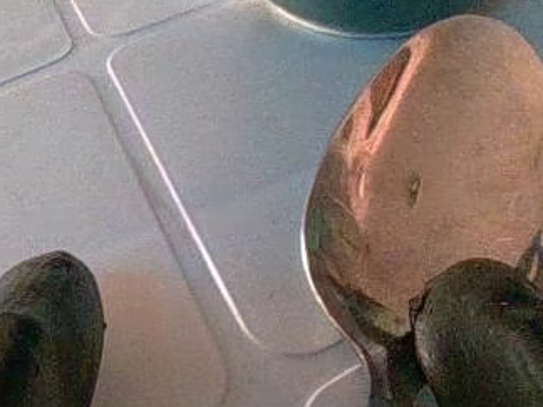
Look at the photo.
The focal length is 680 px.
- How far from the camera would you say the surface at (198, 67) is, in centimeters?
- About 16.1cm.
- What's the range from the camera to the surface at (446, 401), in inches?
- About 3.5in.
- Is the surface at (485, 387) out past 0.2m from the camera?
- Nope.
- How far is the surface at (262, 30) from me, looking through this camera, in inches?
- About 6.7in.
